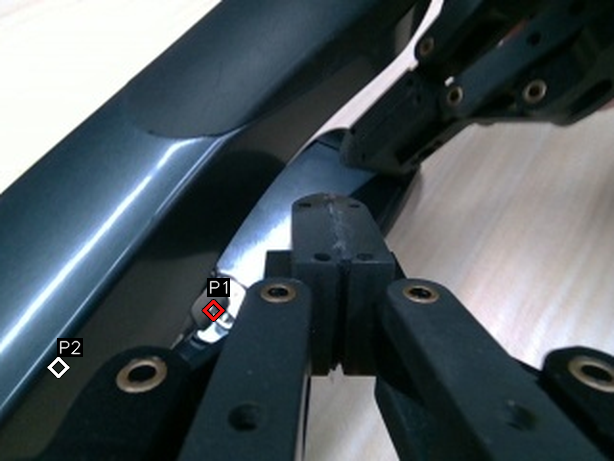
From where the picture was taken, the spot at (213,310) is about 12.2 centimeters away.
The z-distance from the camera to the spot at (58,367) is 6.8 centimeters.
